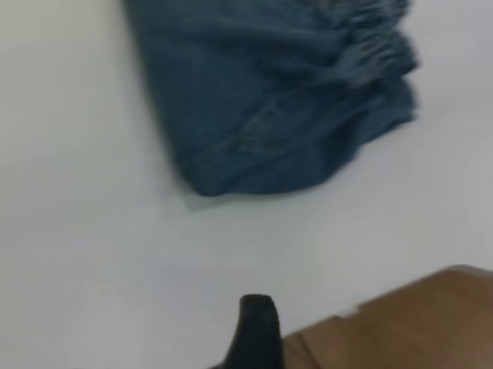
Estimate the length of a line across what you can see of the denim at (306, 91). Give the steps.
Actual size ≈ 26.5 cm
Opposite edges: (150, 91), (410, 91)
Size in pixels = 410 - 150 = 260 px
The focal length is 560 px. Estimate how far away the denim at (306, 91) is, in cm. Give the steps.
Depth = focal length × actual size / size in pixels = 560 × 26.5 / 260 = 57.1 cm
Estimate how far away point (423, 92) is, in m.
0.61
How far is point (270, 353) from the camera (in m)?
0.10
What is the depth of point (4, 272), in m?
0.45
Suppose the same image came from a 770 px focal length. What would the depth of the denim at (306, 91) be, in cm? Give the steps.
Depth = focal length × actual size / size in pixels = 770 × 26.5 / 260 = 78.5 cm
